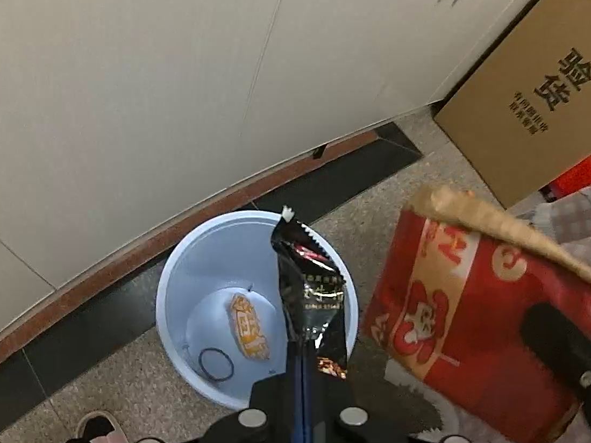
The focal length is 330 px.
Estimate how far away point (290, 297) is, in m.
0.130
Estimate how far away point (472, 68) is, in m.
0.861
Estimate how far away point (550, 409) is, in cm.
9.3
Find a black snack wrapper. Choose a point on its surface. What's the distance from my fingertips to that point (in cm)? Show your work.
Where the fingertips would meet: pixel (295, 354), depth ~ 13.1 cm
Black snack wrapper: pixel (310, 278), depth ~ 12.9 cm
Ahead = object depth - fingertip depth = 12.9 - 13.1 = -0.2 cm
Right of the fingertips ~ 0.6 cm
Down from the fingertips ~ -3.1 cm
Total distance = sqrt(ahead**2 + right**2 + down**2) = sqrt((-0.2)**2 + 0.6**2 + (-3.1)**2) = 3.2 cm
